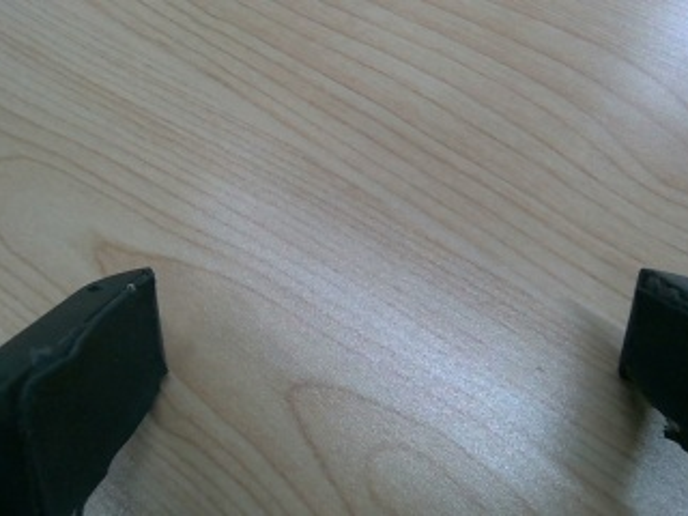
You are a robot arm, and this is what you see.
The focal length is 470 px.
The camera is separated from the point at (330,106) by 12.7 cm.
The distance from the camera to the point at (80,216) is 11.2 cm.
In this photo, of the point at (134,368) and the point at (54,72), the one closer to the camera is the point at (134,368).
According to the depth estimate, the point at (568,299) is 10.1 cm from the camera.
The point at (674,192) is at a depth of 11.4 cm.
